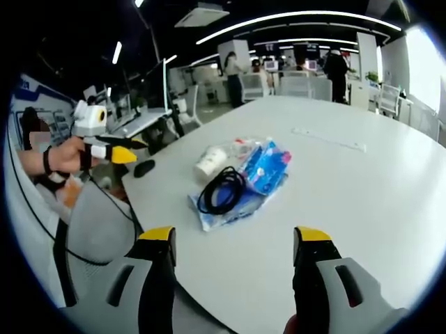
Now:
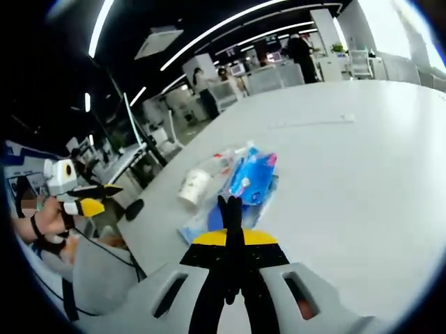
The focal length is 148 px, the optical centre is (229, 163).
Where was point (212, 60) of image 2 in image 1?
[249, 49]
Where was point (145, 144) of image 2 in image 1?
[170, 111]
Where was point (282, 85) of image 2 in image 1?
[309, 95]
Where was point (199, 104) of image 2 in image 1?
[224, 86]
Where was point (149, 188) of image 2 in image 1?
[163, 152]
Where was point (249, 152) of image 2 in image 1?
[267, 145]
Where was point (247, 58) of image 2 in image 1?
[283, 57]
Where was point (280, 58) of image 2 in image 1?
[315, 68]
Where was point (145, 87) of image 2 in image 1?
[176, 55]
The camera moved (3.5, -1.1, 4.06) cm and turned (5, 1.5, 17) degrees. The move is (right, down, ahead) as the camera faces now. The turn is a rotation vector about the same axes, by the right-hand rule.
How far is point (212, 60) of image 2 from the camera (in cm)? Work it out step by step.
Match in image 1: (249, 49)
Lens distortion: too large to triangulate
Depth ≈ 333.0 cm
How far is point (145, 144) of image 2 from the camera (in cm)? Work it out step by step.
Match in image 1: (170, 111)
Lens distortion: too large to triangulate
Depth ≈ 54.8 cm
